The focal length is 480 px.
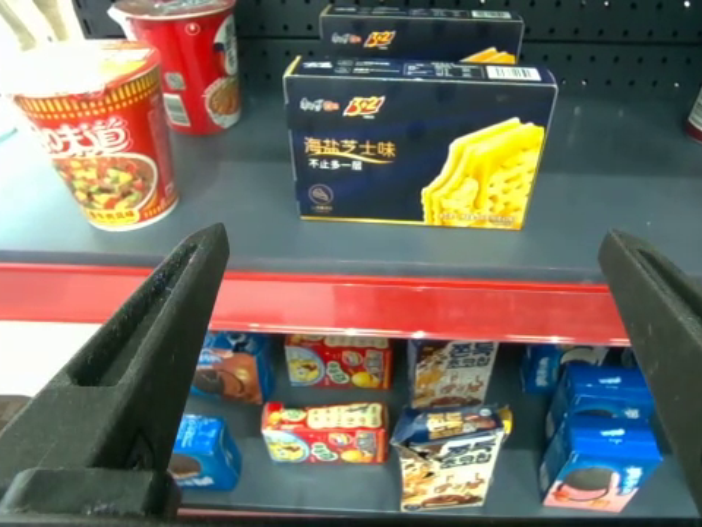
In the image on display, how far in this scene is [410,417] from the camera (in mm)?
485

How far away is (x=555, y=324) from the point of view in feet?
0.897

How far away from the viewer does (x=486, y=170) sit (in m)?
0.276

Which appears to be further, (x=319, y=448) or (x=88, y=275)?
(x=319, y=448)

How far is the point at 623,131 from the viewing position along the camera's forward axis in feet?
1.337

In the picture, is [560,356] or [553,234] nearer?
[553,234]

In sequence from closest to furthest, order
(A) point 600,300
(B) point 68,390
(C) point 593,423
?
(B) point 68,390 < (A) point 600,300 < (C) point 593,423

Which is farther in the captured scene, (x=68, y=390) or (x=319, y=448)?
(x=319, y=448)

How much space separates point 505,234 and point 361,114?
0.380 ft

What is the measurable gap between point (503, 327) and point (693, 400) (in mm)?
196

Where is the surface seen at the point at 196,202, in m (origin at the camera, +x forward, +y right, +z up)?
(0.338, -0.107, 0.042)

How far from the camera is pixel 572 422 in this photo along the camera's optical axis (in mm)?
495

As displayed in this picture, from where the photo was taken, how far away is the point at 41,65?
0.285 m

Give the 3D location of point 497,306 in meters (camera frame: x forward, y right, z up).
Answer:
(0.272, 0.086, -0.025)

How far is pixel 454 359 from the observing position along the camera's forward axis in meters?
0.558

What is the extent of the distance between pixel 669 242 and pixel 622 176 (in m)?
0.079

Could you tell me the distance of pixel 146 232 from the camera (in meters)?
0.312

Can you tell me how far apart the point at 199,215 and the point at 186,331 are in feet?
0.784

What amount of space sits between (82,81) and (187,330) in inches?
8.87

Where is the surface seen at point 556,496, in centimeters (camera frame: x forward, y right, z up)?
(51.4, 23.0, -26.1)

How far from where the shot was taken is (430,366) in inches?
22.28

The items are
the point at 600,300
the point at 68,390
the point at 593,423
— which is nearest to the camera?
the point at 68,390

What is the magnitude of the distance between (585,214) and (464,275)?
0.110m
